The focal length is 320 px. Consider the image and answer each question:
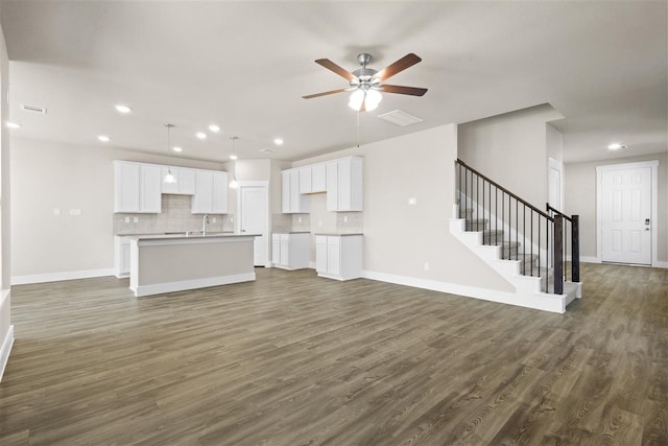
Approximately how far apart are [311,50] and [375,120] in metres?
2.32

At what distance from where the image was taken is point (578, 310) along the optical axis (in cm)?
428

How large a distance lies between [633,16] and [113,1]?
3.94 metres

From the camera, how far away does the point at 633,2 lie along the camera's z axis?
2.35 meters

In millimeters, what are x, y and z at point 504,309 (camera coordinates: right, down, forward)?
(2325, 1180, 4363)

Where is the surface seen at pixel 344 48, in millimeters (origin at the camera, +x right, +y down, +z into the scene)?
(101, -1609, 2957)

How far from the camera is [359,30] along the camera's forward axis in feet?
8.81

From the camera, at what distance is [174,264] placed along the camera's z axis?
5.47 meters

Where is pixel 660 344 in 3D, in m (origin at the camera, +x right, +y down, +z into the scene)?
(3.23, 1.20, 3.17)

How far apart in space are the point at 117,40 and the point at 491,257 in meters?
5.23

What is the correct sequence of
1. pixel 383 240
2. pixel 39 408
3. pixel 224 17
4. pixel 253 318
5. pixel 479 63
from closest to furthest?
pixel 39 408 < pixel 224 17 < pixel 479 63 < pixel 253 318 < pixel 383 240

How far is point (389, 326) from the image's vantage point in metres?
3.67

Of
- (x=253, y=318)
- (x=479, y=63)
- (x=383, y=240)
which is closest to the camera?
(x=479, y=63)

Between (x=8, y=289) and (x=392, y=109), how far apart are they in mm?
4804

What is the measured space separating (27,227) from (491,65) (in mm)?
8350

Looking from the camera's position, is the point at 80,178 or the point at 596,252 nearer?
the point at 80,178

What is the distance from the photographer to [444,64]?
327 cm

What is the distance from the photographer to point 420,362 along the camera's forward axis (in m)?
2.74

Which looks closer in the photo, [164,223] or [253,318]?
[253,318]

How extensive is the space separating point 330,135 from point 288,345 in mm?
4110

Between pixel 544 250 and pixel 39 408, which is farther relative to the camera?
pixel 544 250

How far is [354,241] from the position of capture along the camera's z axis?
265 inches

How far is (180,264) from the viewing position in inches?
217
